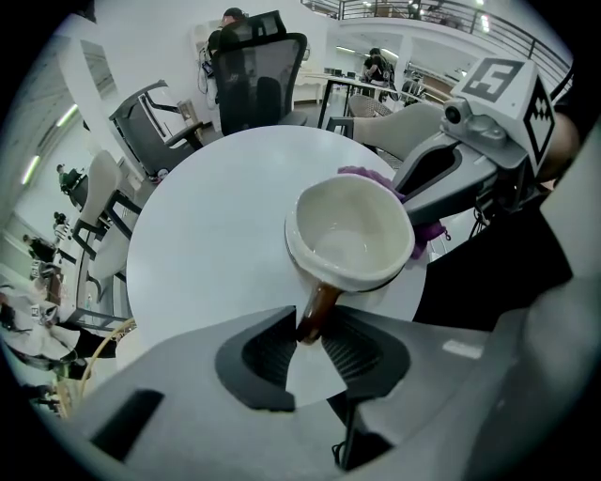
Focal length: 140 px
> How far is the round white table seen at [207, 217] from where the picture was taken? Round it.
0.19 m.
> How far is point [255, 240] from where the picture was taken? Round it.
0.18 m.
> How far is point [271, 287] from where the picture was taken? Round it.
0.15 m.
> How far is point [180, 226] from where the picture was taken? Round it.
0.18 m.
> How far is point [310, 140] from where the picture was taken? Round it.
0.29 m.
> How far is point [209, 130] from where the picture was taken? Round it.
1.88 m.
